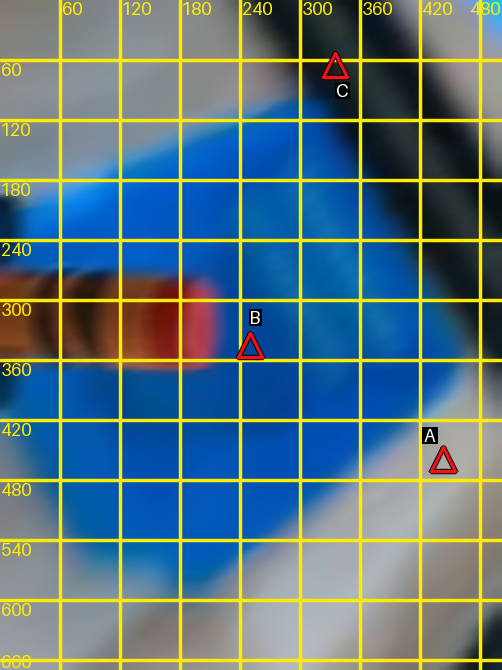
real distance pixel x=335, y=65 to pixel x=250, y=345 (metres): 0.15
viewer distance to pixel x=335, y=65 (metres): 0.48
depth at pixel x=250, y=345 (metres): 0.41
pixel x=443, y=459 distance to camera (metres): 0.46
